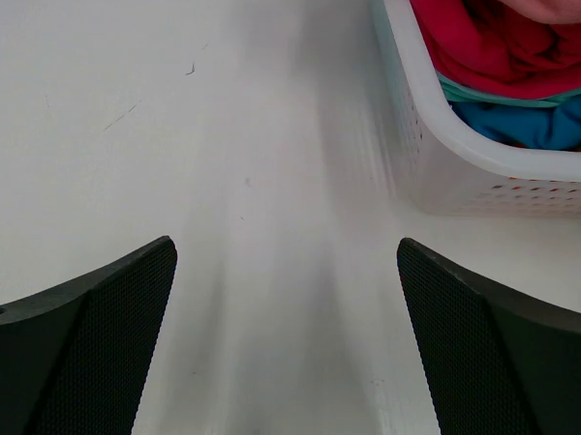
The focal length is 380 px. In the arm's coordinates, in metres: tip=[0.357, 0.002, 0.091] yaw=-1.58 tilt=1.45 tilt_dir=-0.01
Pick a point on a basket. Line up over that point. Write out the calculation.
Basket: pixel (451, 169)
Going straight down, the gripper lands at: (280, 310)
Offset right in the picture: about 0.082 m
Offset up in the picture: about 0.049 m
Picture right, in the arm's axes = (cos(yaw), sin(yaw)) = (cos(-1.58), sin(-1.58)) = (-0.009, -1.000)
Picture up, in the arm's axes = (-sin(yaw), cos(yaw)) = (1.000, -0.009)
Move = offset right * picture right + offset up * picture up = 0.082 * (-0.009, -1.000) + 0.049 * (1.000, -0.009) = (0.048, -0.082) m
Target = tip + move = (0.357, 0.002) + (0.048, -0.082) = (0.405, -0.080) m
Length of the move = sqrt(0.048^2 + (-0.082)^2) = 0.095 m
Already lined up (within 0.02 m)? 0.095 >= 0.02, so no
